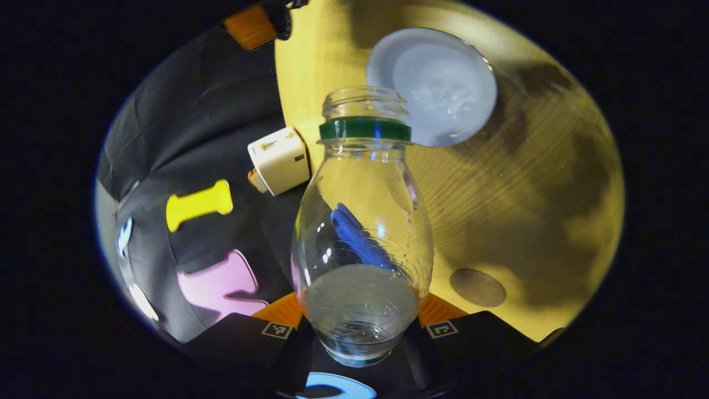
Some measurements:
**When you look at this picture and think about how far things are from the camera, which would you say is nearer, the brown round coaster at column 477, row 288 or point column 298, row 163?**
The brown round coaster at column 477, row 288

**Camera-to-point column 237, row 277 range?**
Around 37.0 centimeters

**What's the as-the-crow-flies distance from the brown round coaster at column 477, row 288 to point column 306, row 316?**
Around 19.4 centimeters

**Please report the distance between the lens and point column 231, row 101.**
Around 46.9 centimeters

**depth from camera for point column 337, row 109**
Around 6.7 centimeters

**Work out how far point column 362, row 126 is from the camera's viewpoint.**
Around 6.4 centimeters

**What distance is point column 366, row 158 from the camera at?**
Around 6.8 centimeters

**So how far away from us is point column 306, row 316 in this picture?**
Around 7.3 centimeters

